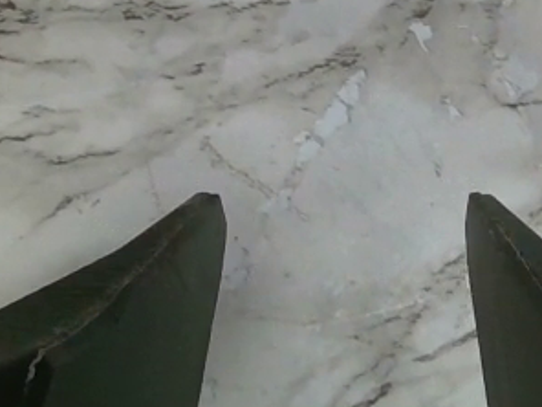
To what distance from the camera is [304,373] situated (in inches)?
8.49

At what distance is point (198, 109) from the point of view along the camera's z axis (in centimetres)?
20.6

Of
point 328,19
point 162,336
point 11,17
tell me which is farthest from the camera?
point 328,19

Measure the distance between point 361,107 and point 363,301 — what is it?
59 millimetres

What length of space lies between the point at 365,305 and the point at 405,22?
0.09 meters

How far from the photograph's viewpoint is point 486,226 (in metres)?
0.13

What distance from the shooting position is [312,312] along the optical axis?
0.22 m

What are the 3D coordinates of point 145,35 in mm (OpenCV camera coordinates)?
(-34, -47, 202)

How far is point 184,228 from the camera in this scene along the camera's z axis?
0.12m

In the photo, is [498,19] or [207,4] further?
[498,19]

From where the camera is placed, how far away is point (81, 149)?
19.9 cm

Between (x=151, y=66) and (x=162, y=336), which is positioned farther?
(x=151, y=66)

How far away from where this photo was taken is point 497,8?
0.23 meters

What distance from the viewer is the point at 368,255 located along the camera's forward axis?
0.22m

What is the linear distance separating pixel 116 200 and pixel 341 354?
0.259ft

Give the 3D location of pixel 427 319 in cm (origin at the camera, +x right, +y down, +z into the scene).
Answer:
(4.9, 3.6, 22.5)

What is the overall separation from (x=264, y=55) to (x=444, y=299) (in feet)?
0.31

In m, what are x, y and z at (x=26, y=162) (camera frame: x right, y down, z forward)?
(-0.062, -0.011, 0.196)

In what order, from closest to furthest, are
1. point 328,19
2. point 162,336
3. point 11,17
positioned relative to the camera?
point 162,336, point 11,17, point 328,19

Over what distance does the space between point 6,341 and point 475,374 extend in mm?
179

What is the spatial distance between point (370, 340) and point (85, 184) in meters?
0.09

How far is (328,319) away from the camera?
217 millimetres

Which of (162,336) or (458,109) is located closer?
(162,336)
